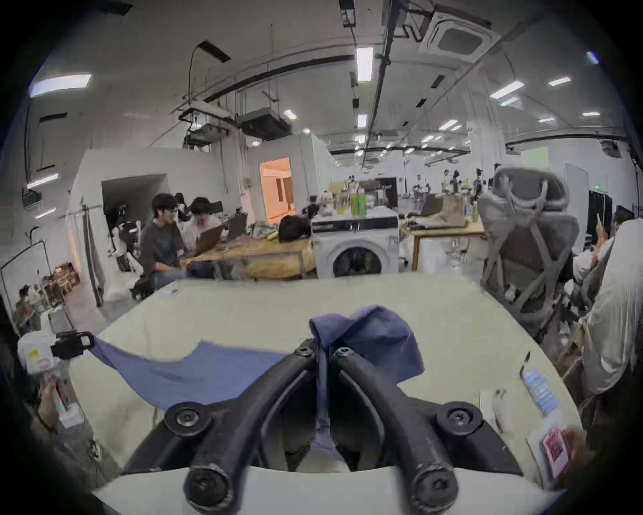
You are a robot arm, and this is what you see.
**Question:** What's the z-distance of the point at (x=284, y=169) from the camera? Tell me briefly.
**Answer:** Looking through the camera, the point at (x=284, y=169) is about 584.3 centimeters away.

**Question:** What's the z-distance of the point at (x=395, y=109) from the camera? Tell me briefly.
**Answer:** Looking through the camera, the point at (x=395, y=109) is about 607.6 centimeters away.

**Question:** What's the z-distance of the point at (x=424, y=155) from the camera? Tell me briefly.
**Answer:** Looking through the camera, the point at (x=424, y=155) is about 654.2 centimeters away.

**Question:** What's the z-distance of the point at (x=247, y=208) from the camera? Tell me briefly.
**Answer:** Looking through the camera, the point at (x=247, y=208) is about 595.6 centimeters away.

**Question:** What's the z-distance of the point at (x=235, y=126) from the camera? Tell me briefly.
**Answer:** Looking through the camera, the point at (x=235, y=126) is about 441.5 centimeters away.

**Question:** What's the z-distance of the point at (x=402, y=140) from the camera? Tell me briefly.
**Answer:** Looking through the camera, the point at (x=402, y=140) is about 677.3 centimeters away.

